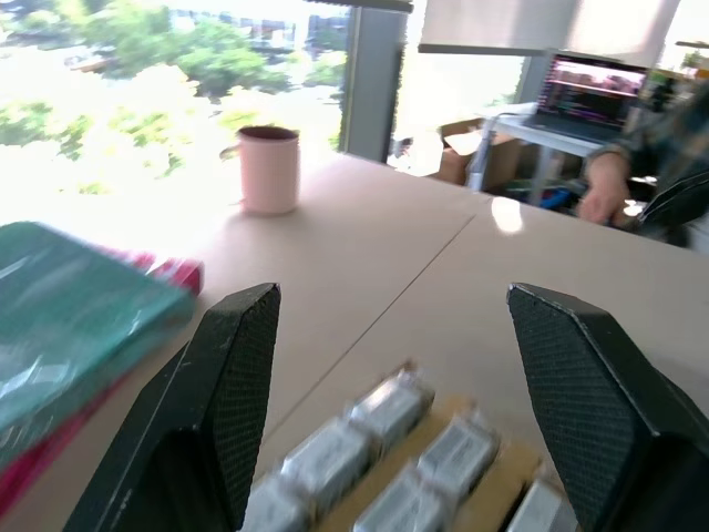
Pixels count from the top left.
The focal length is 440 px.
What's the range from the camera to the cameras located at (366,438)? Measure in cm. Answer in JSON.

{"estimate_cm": 21.7}

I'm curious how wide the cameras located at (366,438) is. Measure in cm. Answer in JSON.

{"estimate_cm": 2.9}

